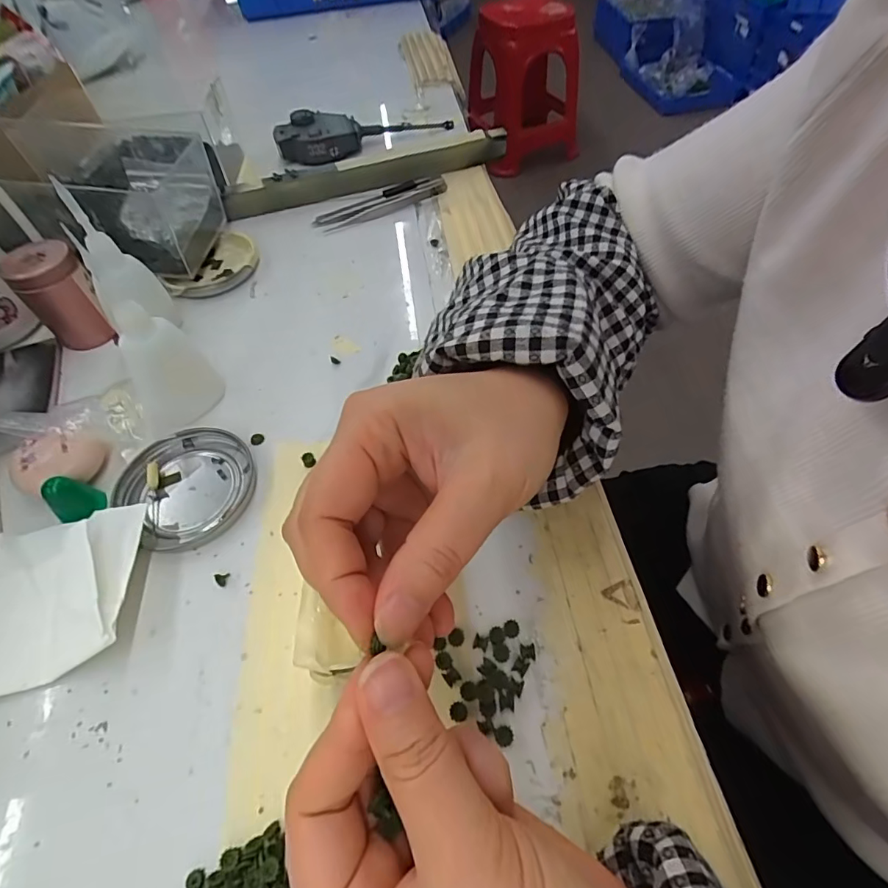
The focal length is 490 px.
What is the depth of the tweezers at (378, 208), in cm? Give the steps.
Edge pixels: (314, 227), (444, 180)
Physical size across the view ≈ 13.0 cm
Size in the image = sqrt((444 - 314)^2 + (227 - 180)^2) = 138 px
Depth = focal length * physical size / size in the image = 490 * 13.0 / 138 = 46.2 cm
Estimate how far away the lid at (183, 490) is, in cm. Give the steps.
Edge pixels: (112, 490), (255, 489)
Physical size across the view ≈ 8.4 cm
Size in the image = sqrt((255 - 112)^2 + (490 - 489)^2) = 143 px
Depth = focal length * physical size / size in the image = 490 * 8.4 / 143 = 28.8 cm
